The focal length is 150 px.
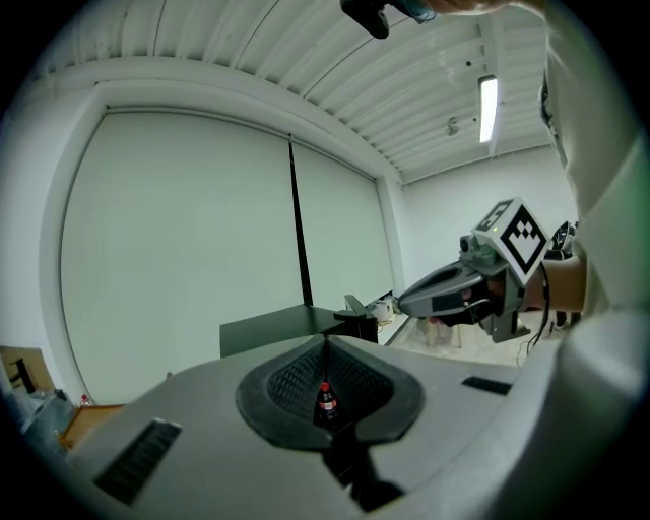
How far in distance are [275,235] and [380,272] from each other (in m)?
1.67

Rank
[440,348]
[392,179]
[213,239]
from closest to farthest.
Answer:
1. [213,239]
2. [440,348]
3. [392,179]

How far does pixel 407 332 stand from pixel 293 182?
2.62 m

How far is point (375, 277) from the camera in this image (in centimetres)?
213.7

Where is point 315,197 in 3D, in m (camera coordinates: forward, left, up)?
(1.550, 0.102, 0.652)

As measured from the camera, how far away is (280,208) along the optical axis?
127.4 centimetres

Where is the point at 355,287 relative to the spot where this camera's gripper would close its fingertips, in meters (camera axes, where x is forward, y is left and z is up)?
(1.698, -0.364, -0.292)

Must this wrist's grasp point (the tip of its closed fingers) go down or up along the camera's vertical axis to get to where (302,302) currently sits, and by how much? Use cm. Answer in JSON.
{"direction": "down", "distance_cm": 32.3}

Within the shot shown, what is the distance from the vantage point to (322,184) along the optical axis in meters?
1.65

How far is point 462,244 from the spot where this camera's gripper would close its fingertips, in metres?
0.21

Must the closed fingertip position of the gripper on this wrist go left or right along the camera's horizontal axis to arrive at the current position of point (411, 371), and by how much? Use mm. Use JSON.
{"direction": "right", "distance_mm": 29}

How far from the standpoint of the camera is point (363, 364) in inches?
2.60

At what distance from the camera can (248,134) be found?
1097 mm

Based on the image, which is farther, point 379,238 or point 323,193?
point 379,238

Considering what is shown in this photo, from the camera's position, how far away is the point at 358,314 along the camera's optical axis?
0.44 m

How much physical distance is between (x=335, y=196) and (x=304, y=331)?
66.65 inches

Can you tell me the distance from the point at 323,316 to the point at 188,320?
0.85 metres

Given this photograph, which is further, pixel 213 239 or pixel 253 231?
pixel 253 231

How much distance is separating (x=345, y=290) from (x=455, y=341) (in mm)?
1683

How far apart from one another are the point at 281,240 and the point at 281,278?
320 mm

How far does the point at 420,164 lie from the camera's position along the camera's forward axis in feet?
8.85

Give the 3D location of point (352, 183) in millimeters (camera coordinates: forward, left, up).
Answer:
(2090, -407, 1112)

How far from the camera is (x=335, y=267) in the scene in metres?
1.62

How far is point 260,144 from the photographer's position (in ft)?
3.86

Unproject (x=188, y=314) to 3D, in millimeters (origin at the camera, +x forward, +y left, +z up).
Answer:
(713, 820, -332)

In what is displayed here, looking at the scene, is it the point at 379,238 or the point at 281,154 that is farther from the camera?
the point at 379,238

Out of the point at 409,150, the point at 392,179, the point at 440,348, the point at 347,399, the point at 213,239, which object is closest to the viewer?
the point at 347,399
